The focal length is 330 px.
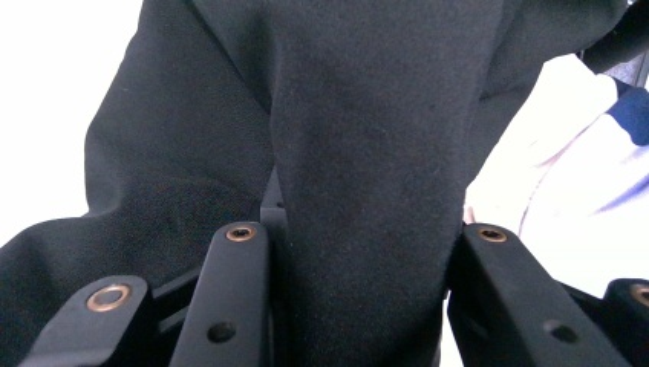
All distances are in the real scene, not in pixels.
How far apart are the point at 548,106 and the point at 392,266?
30.0 cm

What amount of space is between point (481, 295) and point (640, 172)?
0.969 feet

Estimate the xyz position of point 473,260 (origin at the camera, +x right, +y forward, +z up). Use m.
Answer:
(0.031, 0.069, -0.016)

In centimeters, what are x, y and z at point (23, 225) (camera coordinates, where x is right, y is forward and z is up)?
(-14.8, 16.2, -2.1)

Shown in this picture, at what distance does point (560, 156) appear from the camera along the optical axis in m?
0.290

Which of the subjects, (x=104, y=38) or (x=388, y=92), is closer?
(x=388, y=92)

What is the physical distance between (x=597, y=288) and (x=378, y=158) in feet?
0.845

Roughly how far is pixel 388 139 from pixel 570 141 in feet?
1.032

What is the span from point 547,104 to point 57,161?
357mm

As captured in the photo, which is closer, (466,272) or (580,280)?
(466,272)

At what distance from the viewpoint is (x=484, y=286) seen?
0.205 ft

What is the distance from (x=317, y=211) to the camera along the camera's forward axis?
0.232 feet

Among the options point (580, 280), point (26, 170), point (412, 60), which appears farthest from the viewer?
point (580, 280)

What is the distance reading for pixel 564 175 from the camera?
0.276 meters

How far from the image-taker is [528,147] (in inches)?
11.49

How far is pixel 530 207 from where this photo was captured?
26.7 centimetres

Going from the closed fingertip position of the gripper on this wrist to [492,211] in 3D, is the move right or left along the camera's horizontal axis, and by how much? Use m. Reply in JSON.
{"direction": "right", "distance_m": 0.131}

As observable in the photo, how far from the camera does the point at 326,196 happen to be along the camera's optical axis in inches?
2.77

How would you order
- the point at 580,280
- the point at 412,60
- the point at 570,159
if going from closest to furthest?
the point at 412,60 → the point at 580,280 → the point at 570,159

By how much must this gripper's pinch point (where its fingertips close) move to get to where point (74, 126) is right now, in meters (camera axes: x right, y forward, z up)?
(-0.140, 0.059, 0.032)

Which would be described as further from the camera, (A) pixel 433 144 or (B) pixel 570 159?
(B) pixel 570 159

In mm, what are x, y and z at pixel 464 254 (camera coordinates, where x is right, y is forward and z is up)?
(31, 74, -16)

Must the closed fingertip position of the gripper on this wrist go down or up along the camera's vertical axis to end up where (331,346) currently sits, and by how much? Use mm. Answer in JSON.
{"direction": "down", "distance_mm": 32}

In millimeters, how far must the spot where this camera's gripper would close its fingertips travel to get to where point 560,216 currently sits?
219

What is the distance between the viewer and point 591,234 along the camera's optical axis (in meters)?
0.237

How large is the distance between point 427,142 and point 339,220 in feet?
0.079

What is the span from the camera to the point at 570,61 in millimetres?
290
